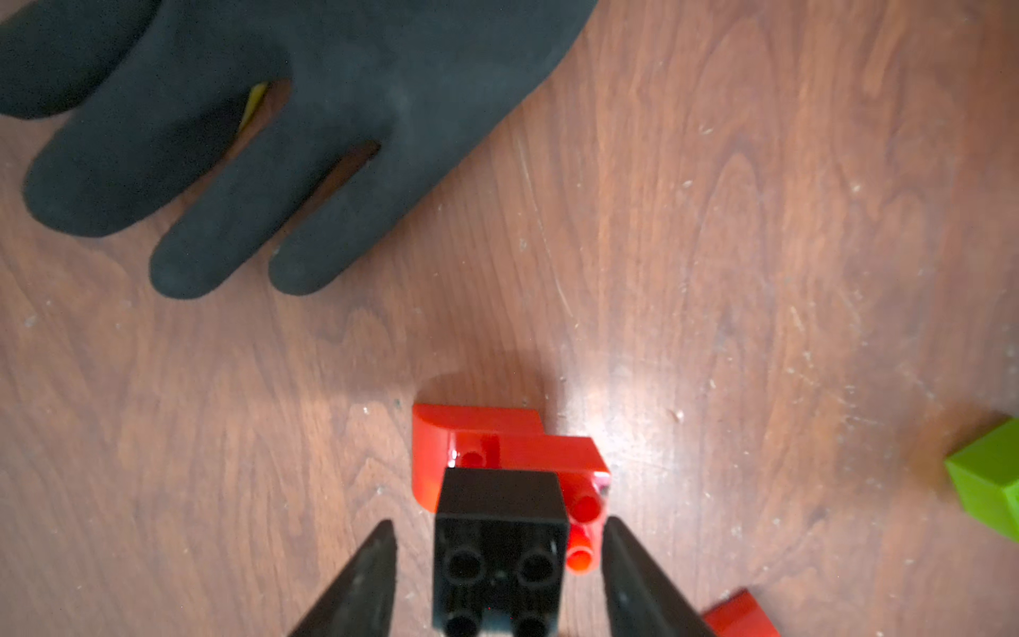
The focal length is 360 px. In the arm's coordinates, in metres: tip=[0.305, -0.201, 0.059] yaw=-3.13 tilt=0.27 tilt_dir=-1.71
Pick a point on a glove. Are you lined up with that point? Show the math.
Glove: at (408, 74)
Going straight down, the gripper lands at: (502, 530)
Offset right in the image ≈ -0.024 m
Offset up in the image ≈ 0.111 m
Image right, in the arm's axes = (cos(yaw), sin(yaw)) = (cos(-3.13), sin(-3.13)) = (-1.000, -0.012)
Image up, in the arm's axes = (-sin(yaw), cos(yaw)) = (0.012, -1.000)
Move = offset right × image right + offset up × image up = -0.024 × (-1.000, -0.012) + 0.111 × (0.012, -1.000) = (0.025, -0.111) m
New position = tip + move = (0.305, -0.201) + (0.025, -0.111) = (0.330, -0.312) m
Distance to move = √(0.025² + (-0.111)²) = 0.114 m
Lined up (within 0.02 m)? 0.114 ≥ 0.02, so no
